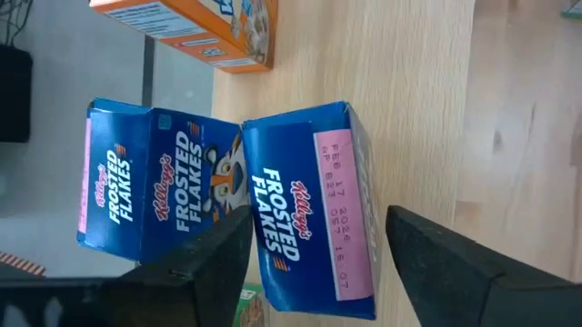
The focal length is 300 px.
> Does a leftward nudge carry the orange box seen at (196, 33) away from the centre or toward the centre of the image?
away from the centre
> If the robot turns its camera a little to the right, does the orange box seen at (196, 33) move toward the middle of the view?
no
